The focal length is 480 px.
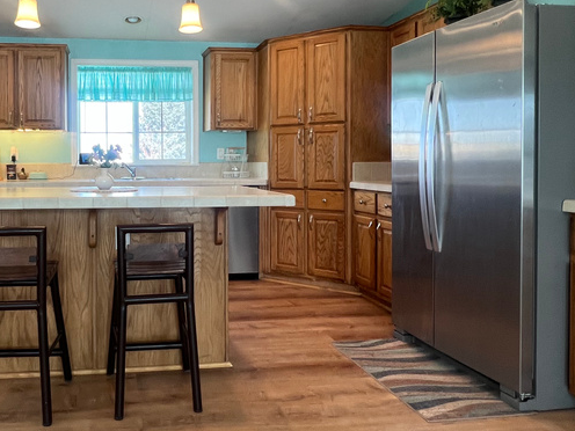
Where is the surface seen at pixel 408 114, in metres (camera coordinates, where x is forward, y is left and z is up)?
(2.99, -0.64, 0.60)

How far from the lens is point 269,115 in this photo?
4621mm

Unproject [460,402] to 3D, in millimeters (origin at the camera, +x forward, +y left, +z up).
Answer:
(2533, -720, -827)

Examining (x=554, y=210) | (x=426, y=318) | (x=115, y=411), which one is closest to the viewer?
(x=115, y=411)

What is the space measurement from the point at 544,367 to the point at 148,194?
6.27ft

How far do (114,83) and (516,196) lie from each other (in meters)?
3.75

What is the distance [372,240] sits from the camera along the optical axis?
13.5 ft

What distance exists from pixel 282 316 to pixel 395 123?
154 centimetres

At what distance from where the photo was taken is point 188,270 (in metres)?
2.07

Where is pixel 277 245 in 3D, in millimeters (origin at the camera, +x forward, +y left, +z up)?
(4707, 155, -261)

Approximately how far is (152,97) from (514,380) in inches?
149

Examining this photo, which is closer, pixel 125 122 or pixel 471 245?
pixel 471 245

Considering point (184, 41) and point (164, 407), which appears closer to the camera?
point (164, 407)

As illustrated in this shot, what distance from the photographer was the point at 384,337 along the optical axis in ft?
10.9

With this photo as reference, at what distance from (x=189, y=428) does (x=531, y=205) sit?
68.3 inches

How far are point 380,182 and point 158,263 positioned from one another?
2394 mm

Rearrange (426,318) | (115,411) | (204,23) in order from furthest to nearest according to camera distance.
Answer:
(204,23) > (426,318) > (115,411)

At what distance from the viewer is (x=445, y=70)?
2672mm

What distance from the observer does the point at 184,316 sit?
247cm

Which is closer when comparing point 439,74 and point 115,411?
point 115,411

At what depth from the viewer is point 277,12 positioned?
432 cm

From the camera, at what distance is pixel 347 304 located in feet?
13.2

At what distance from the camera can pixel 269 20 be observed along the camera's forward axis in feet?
14.7
